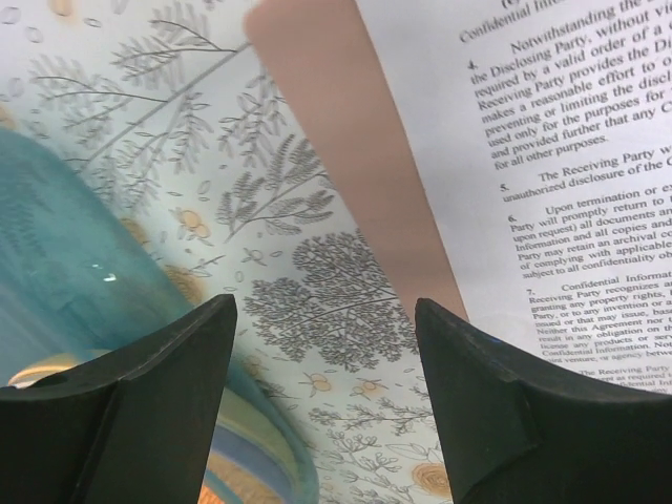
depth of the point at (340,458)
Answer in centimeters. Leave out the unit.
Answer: 28.3
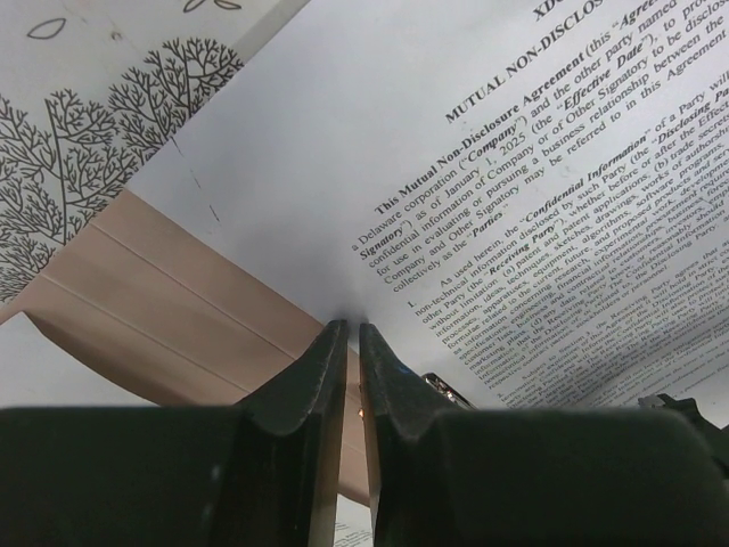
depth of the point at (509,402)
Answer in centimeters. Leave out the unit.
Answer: 19.3
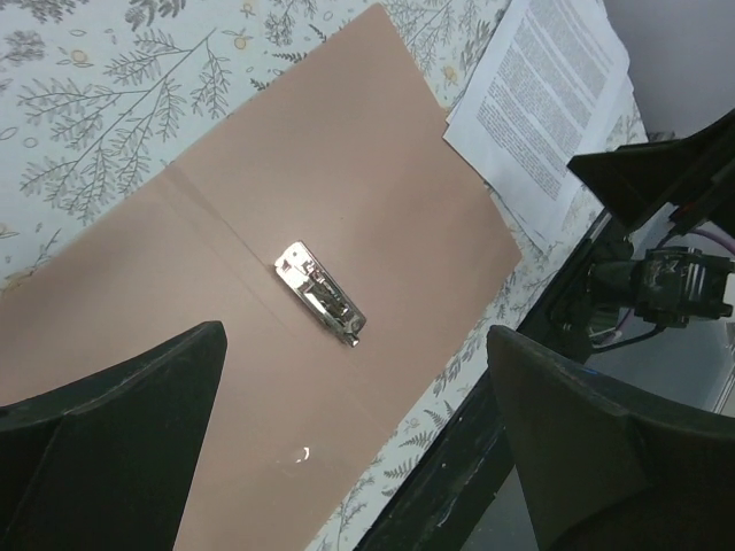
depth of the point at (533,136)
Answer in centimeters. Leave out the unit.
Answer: 51.2
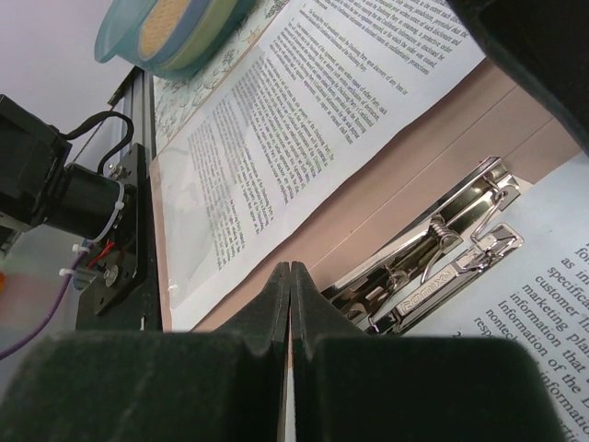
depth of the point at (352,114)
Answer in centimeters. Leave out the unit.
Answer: 19.9
